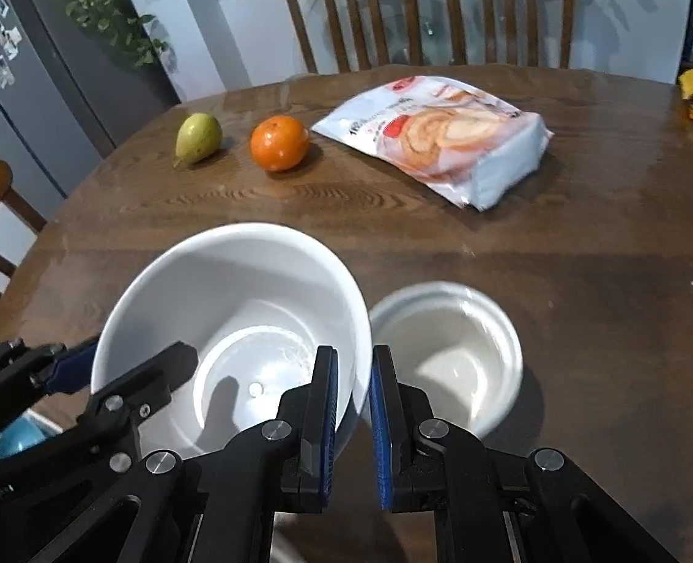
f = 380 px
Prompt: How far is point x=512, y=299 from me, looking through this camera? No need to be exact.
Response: about 25 centimetres

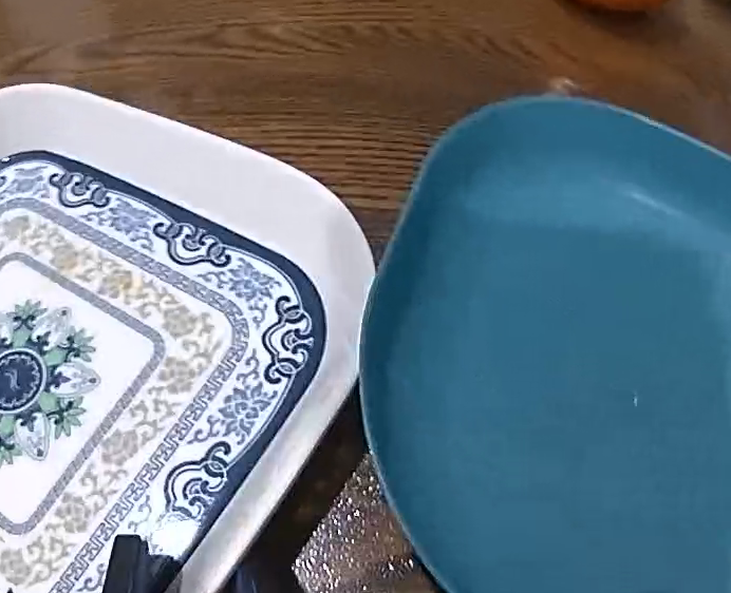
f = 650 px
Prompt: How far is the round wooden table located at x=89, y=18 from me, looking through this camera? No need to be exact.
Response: about 22 centimetres

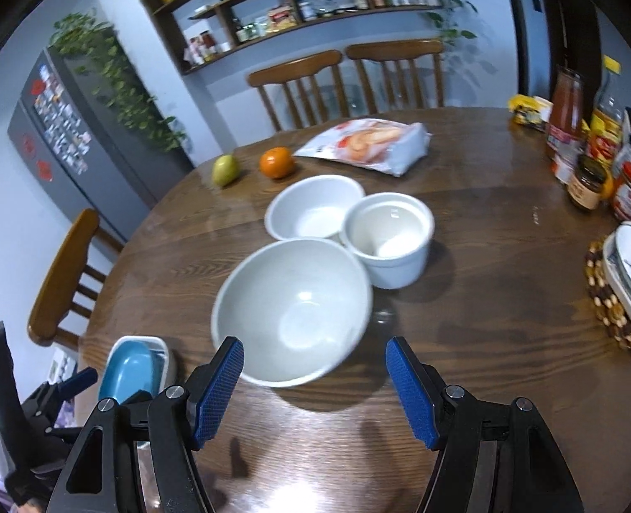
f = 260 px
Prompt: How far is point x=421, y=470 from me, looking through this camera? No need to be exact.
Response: about 14 centimetres

